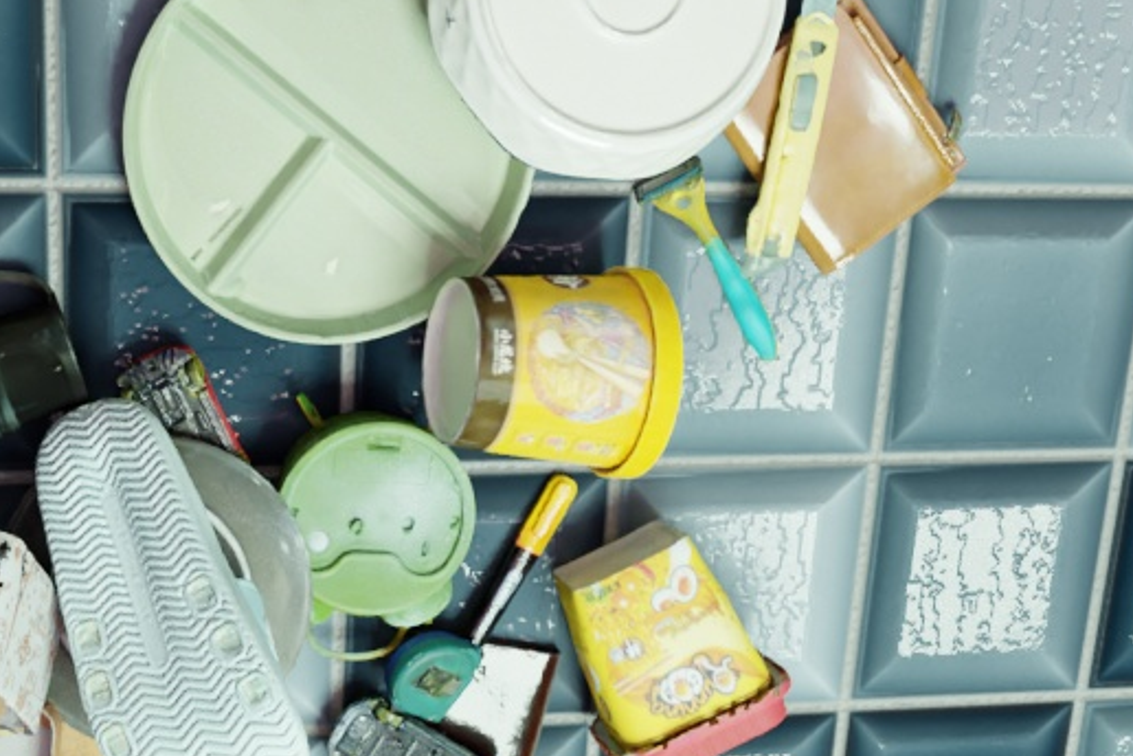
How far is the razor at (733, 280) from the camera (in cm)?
117.0
